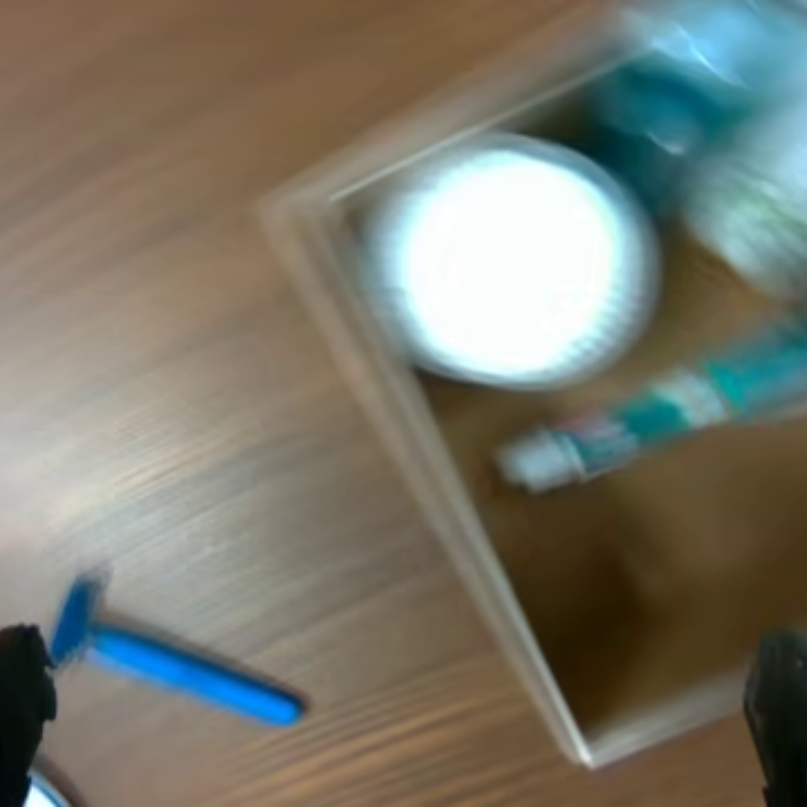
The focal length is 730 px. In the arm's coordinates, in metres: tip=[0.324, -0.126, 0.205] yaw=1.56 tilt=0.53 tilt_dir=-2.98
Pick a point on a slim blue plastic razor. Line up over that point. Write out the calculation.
Slim blue plastic razor: at (169, 664)
Going straight down, the gripper lands at: (450, 517)
Gap right in the image ≈ -0.118 m
Gap up in the image ≈ -0.062 m
Image right, in the arm's axes = (cos(yaw), sin(yaw)) = (cos(1.56), sin(1.56)) = (0.011, 1.000)
Image up, in the arm's axes = (-sin(yaw), cos(yaw)) = (-1.000, 0.011)
Move = gap right × image right + gap up × image up = -0.118 × (0.011, 1.000) + (-0.062) × (-1.000, 0.011) = (0.061, -0.119) m
Goal = tip + move = (0.324, -0.126) + (0.061, -0.119) = (0.385, -0.245) m
Distance to move = √(0.061² + (-0.119)²) = 0.134 m
Lined up before moving (within 0.02 m)? 0.134 ≥ 0.02, so no
